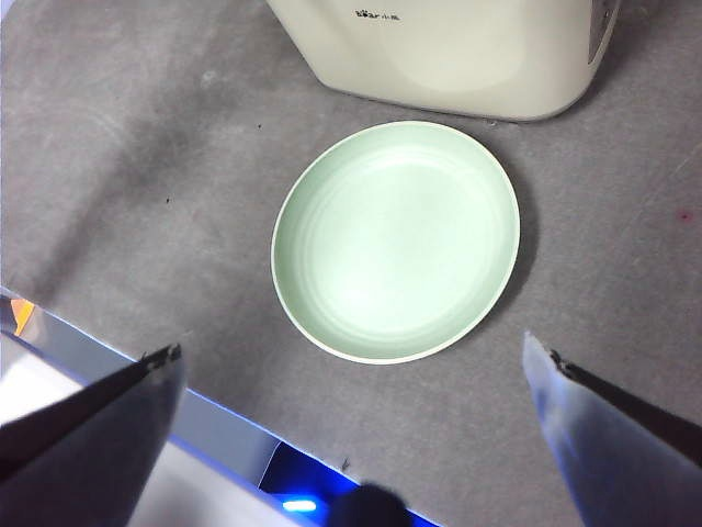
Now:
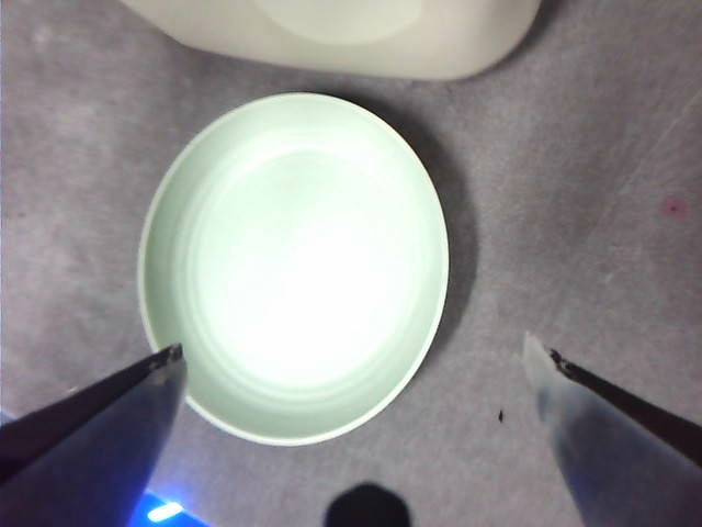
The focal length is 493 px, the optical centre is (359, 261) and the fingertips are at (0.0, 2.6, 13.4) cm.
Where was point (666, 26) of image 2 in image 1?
[681, 99]
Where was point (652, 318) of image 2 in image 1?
[667, 290]
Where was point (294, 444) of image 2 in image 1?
[380, 363]
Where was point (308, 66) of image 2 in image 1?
[420, 106]
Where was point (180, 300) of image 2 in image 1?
[298, 265]
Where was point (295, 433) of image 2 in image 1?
[381, 357]
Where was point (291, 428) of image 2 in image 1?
[378, 355]
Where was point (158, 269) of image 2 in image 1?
[284, 243]
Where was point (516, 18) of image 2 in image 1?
[580, 80]
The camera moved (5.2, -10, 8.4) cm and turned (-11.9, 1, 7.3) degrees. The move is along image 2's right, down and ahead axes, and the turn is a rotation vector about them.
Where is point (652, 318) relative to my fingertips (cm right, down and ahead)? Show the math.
Match in image 1: (667, 290)
Lens distortion: small
Corrected for the turn = (667, 290) rotated by (11.9, -1, -7.3) degrees = (655, 148)
Parallax in y = 148 - 318 = -170 px
Pixels from centre = 148 - 261 = -113 px
Depth = (focal length * move down - pixels from centre * move ahead) / parallax = (493 * (-10) - (-113) * 8.4) / (-170) = (-4930 - (-949.2)) / (-170) = -3980.8 / (-170) = 23.4 cm
Right of the camera: about 13.7 cm
Down from the camera: about 2.7 cm
From the fingertips = (right, down, depth) - fingertips = (13.7, 2.7, 23.4) - (0.0, 2.6, 13.4) = (13.7, 0.1, 10.0) cm
Is that point where the fingertips would close? no
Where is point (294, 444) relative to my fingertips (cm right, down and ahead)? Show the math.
Match in image 1: (380, 363)
Lens distortion: small
Corrected for the turn = (380, 363) rotated by (11.9, -1, -7.3) degrees = (377, 257)
Parallax in y = 257 - 444 = -187 px
Pixels from centre = 257 - 261 = -4 px
Depth = (focal length * move down - pixels from centre * move ahead) / parallax = (493 * (-10) - (-4) * 8.4) / (-187) = (-4930 - (-33.6)) / (-187) = -4896.4 / (-187) = 26.2 cm
Right of the camera = (x - centre x) * depth / focal length = (294 - 359) * 26.2 / 493 = -3.5 cm
Down from the camera = (y - centre y) * depth / focal length = (444 - 261) * 26.2 / 493 = 9.7 cm
From the fingertips = (right, down, depth) - fingertips = (-3.5, 9.7, 26.2) - (0.0, 2.6, 13.4) = (-3.5, 7.1, 12.8) cm
Is that point where the fingertips would close? no
